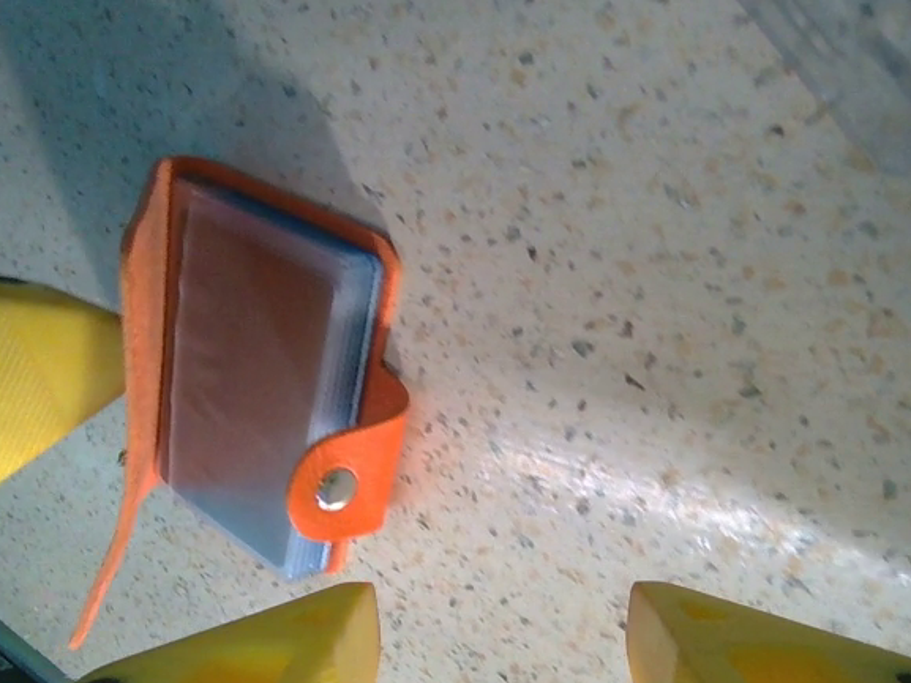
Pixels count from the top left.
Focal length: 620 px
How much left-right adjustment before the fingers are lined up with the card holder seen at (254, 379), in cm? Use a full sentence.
The left/right displacement of the card holder seen at (254, 379) relative to the tool tip is 6.1 centimetres left.

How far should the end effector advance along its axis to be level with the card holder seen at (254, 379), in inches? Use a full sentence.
Counting only the direction the gripper points, the card holder seen at (254, 379) is ahead of the jaw tips by 2.8 inches.

